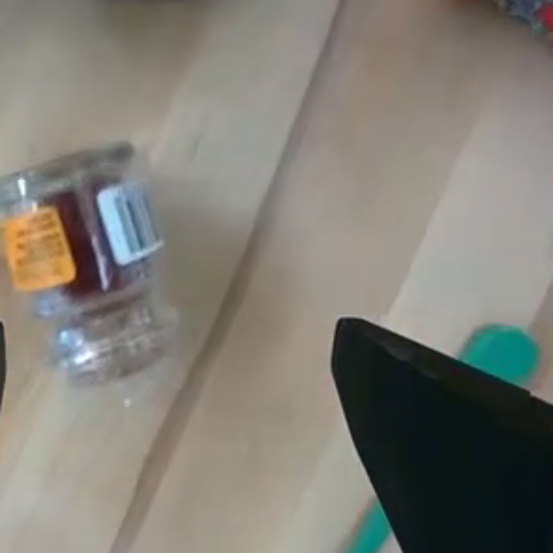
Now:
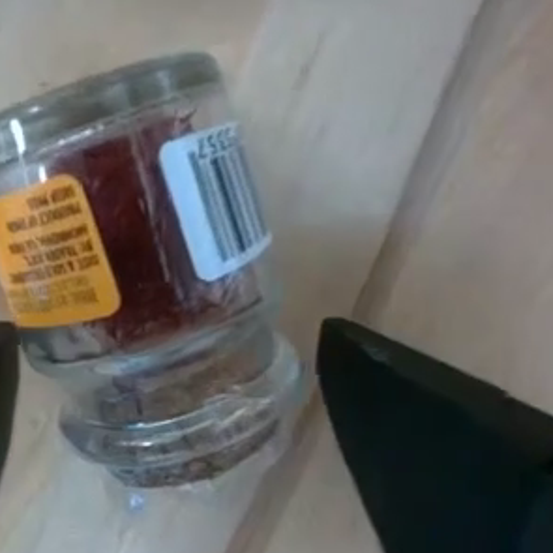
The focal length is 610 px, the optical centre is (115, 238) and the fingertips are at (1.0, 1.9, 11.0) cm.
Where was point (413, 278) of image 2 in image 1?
[266, 270]
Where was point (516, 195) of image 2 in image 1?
[328, 219]
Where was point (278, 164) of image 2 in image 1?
[179, 201]
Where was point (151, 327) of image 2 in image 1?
[91, 289]
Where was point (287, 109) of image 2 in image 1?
[185, 166]
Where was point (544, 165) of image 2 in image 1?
[345, 202]
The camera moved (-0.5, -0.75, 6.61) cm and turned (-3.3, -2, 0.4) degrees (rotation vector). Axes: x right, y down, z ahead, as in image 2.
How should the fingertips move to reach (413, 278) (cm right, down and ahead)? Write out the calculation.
Same point in image 1: (266, 270)
Lens distortion: small
Corrected for the turn = (266, 270) rotated by (3.3, 2, -0.4) degrees = (289, 234)
Disparity in x = 289 - 413 = -124 px
Pixels from centre = 289 - 115 = 174 px
Depth = (focal length * move right - pixels from centre * move ahead) / disparity = (610 * (-0.5) - 174 * 6.61) / (-124) = (-305 - 1150.14) / (-124) = -1455.14 / (-124) = 11.7 cm
Right of the camera = (x - centre x) * depth / focal length = (413 - 115) * 11.7 / 610 = 5.7 cm
Down from the camera = (y - centre y) * depth / focal length = (278 - 238) * 11.7 / 610 = 0.8 cm
Offset = (right, down, depth) - fingertips = (5.7, 0.8, 11.7) - (1.0, 1.9, 11.0) = (4.7, -1.1, 0.7) cm
Between the fingers? maybe
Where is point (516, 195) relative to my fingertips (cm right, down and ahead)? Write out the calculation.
Same point in image 1: (328, 219)
Lens distortion: small
Corrected for the turn = (328, 219) rotated by (3.3, 2, -0.4) degrees = (353, 182)
Disparity in x = 353 - 516 = -163 px
Pixels from centre = 353 - 115 = 238 px
Depth = (focal length * move right - pixels from centre * move ahead) / disparity = (610 * (-0.5) - 238 * 6.61) / (-163) = (-305 - 1573.18) / (-163) = -1878.18 / (-163) = 11.5 cm
Right of the camera = (x - centre x) * depth / focal length = (516 - 115) * 11.5 / 610 = 7.6 cm
Down from the camera = (y - centre y) * depth / focal length = (195 - 238) * 11.5 / 610 = -0.8 cm
Offset = (right, down, depth) - fingertips = (7.6, -0.8, 11.5) - (1.0, 1.9, 11.0) = (6.6, -2.7, 0.5) cm
Between the fingers? no
